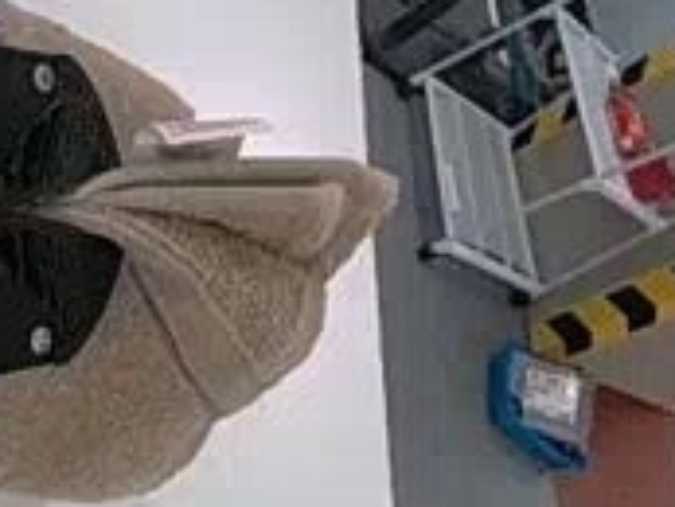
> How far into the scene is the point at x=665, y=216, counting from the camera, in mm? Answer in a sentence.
The point at x=665, y=216 is at a depth of 2051 mm.
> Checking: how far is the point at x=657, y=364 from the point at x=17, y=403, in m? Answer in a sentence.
From the point at x=657, y=364 to the point at x=17, y=403 it is 2.318 m.
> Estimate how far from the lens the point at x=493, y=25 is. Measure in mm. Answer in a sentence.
The point at x=493, y=25 lies at roughly 2890 mm from the camera.
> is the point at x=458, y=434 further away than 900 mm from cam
Yes
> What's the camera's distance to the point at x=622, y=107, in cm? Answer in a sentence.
The point at x=622, y=107 has a depth from the camera of 198.6 cm.
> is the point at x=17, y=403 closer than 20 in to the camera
Yes
